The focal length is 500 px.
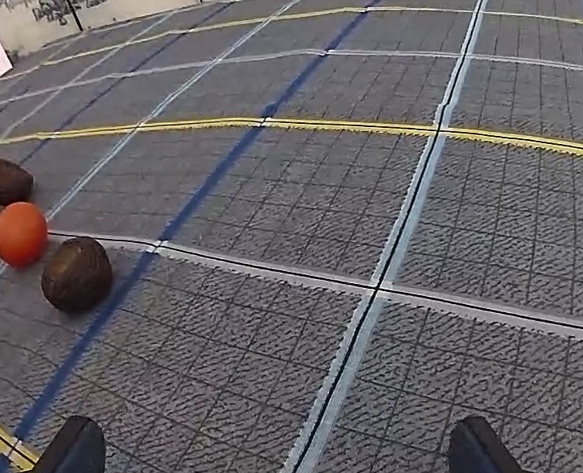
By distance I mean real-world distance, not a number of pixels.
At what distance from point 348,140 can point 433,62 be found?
0.363 feet

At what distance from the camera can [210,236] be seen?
221 mm

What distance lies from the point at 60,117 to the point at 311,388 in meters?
0.378

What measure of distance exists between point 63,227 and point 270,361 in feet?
0.553

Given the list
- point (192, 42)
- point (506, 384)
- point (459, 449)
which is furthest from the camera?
point (192, 42)

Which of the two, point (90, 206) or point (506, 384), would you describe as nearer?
point (506, 384)

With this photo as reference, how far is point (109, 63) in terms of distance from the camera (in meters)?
0.513

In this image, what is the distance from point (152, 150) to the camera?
0.305 meters

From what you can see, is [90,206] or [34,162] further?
[34,162]

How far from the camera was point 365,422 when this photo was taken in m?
0.137

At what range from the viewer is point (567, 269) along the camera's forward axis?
16.0 centimetres

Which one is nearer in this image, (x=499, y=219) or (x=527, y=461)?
(x=527, y=461)

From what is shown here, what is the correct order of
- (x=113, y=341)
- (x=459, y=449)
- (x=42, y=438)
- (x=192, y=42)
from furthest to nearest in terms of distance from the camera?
(x=192, y=42) > (x=113, y=341) > (x=42, y=438) > (x=459, y=449)

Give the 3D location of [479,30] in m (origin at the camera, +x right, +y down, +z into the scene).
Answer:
(0.145, -0.162, 0.344)

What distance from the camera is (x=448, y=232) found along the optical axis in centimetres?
18.9

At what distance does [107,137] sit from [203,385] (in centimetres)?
24.6

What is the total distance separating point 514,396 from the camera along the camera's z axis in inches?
5.15

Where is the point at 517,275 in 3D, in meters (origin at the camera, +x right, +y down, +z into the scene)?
(0.081, 0.012, 0.164)

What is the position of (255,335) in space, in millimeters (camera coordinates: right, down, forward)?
(-13, 35, 172)

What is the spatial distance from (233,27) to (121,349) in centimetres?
40.1

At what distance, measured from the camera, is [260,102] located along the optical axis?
0.314 meters

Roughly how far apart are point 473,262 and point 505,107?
0.403 ft

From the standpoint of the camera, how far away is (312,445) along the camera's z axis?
13.5 cm
